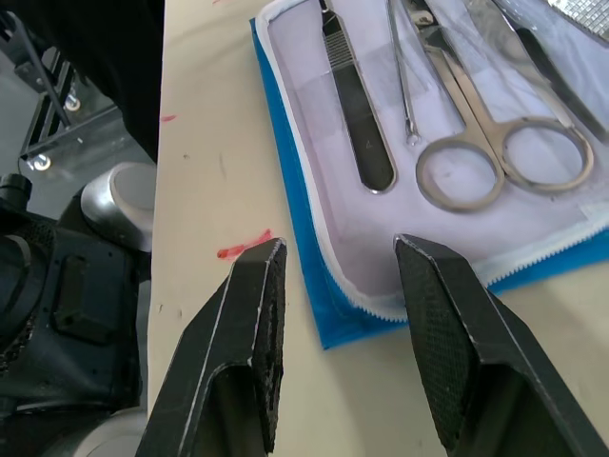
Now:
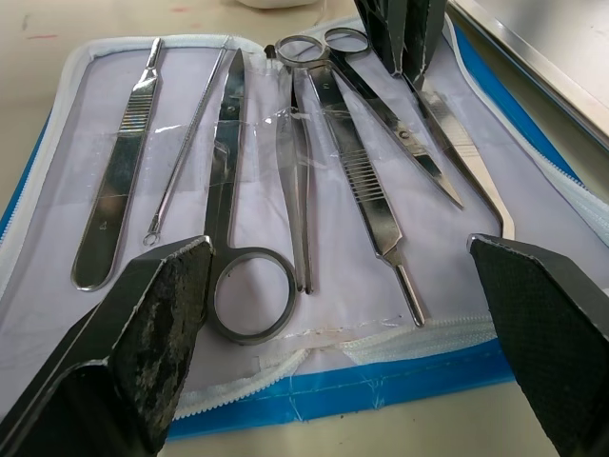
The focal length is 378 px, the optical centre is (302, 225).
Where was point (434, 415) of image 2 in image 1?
out of view
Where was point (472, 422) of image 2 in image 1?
out of view
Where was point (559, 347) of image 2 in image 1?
on the gripper
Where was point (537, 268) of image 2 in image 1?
on the gripper
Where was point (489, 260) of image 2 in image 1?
on the gripper
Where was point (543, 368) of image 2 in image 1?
on the gripper
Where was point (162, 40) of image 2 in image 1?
out of view
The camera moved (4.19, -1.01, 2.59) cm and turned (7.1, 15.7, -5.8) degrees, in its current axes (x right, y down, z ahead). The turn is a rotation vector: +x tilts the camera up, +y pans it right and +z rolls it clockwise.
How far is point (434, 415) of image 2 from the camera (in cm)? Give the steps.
Match in image 1: out of view, so can't triangulate
Estimated depth ≈ 8.2 cm
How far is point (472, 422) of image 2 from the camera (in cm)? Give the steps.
Match in image 1: out of view, so can't triangulate
Estimated depth ≈ 8.0 cm
